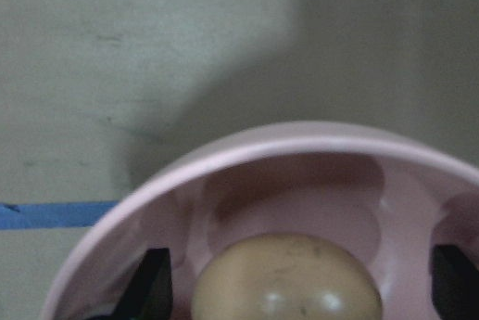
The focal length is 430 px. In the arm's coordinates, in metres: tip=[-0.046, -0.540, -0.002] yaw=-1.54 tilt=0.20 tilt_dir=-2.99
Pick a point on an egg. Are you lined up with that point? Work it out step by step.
Egg: at (285, 277)
Spot straight below the gripper: (297, 256)
Error right in the image ~ -0.007 m
Error up in the image ~ 0.019 m (as if seen from straight overhead; perspective puts the point's pixel below the landing spot)
Image right, in the arm's axes = (cos(yaw), sin(yaw)) = (cos(-1.54), sin(-1.54)) = (0.031, -1.000)
Image up, in the arm's axes = (-sin(yaw), cos(yaw)) = (1.000, 0.031)
Move = error right * image right + error up * image up = -0.007 * (0.031, -1.000) + 0.019 * (1.000, 0.031) = (0.019, 0.008) m
Target = tip + move = (-0.046, -0.540) + (0.019, 0.008) = (-0.027, -0.532) m
Length of the move = sqrt(0.019**2 + 0.008**2) = 0.021 m
Lined up (within 0.02 m)? 0.021 >= 0.02, so no
